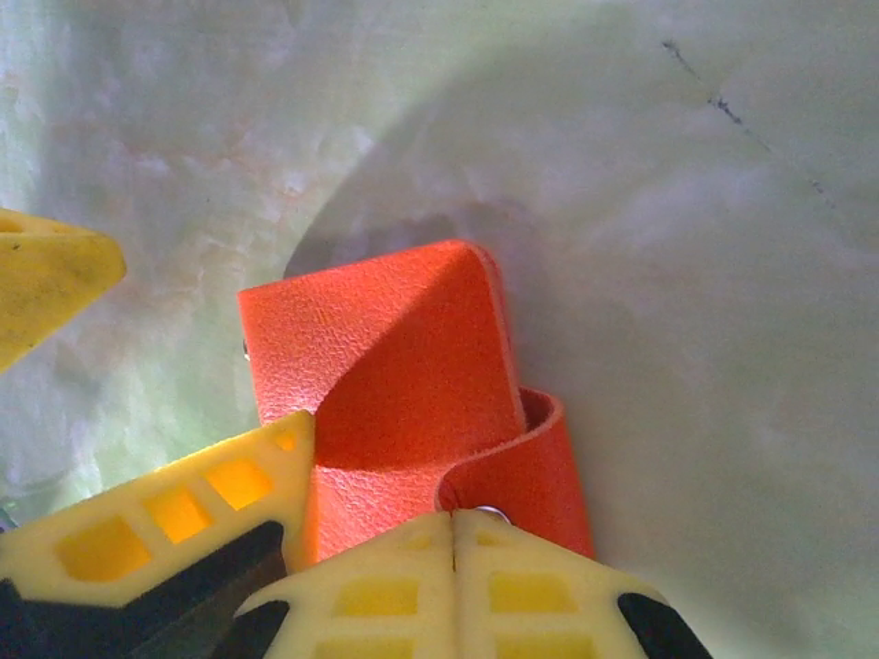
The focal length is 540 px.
In this image, the card holder located at (400, 371) sits on the gripper's left.
The forward distance from the fingertips along the gripper's axis to the card holder located at (400, 371) is 2.5 centimetres.
Aiming the end effector at the card holder located at (400, 371) requires, in the camera image, a move up.
